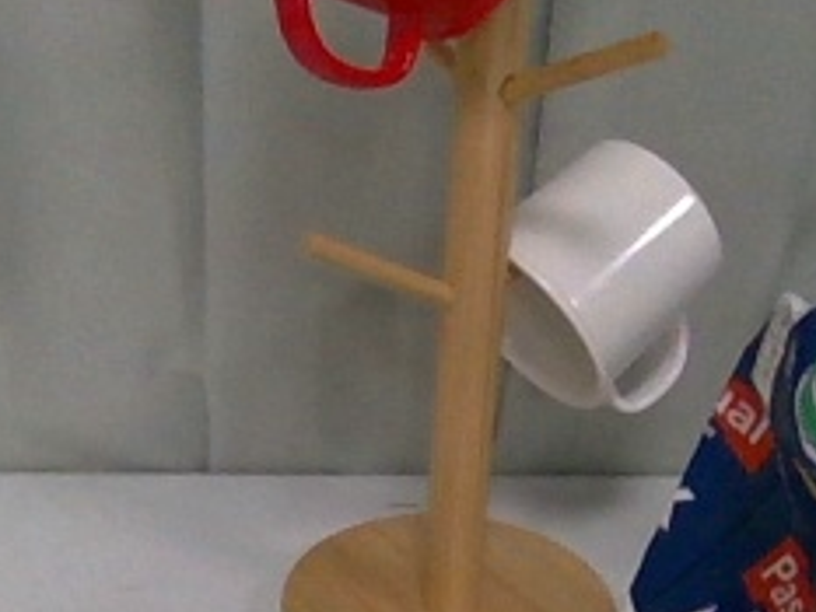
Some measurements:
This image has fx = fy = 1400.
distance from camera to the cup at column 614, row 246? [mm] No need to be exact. 460 millimetres
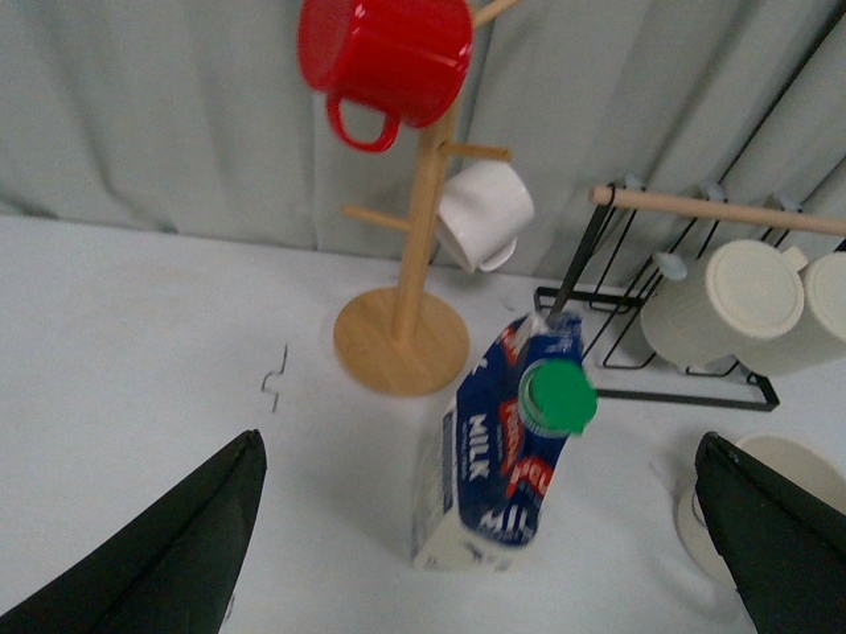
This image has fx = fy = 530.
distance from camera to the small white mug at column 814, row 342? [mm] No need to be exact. 390 millimetres
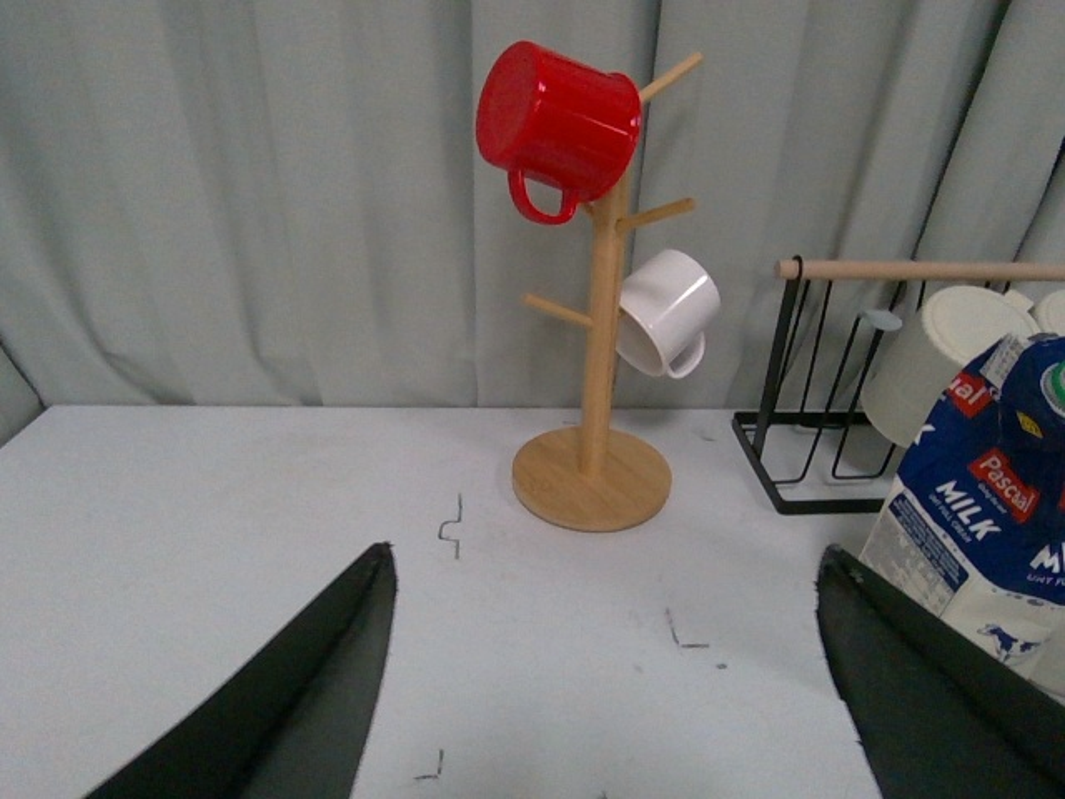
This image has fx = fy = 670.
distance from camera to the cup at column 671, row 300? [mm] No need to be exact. 463 millimetres
